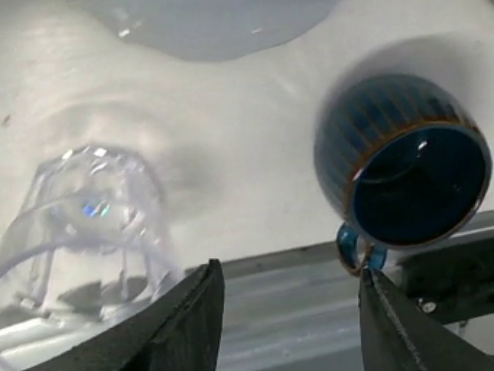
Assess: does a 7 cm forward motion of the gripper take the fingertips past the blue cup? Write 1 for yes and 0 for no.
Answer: 0
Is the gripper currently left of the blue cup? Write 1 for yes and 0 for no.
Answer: 1
